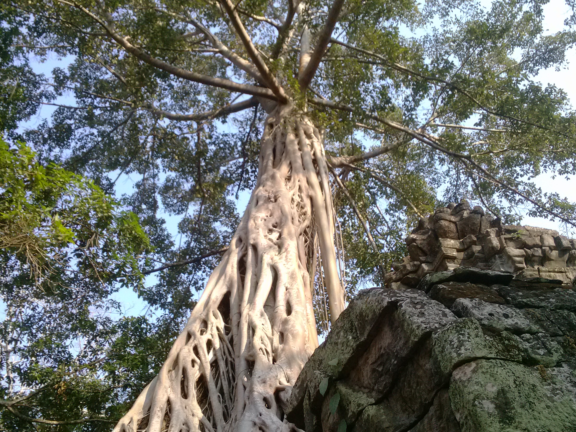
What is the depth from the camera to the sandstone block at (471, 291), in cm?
187.1
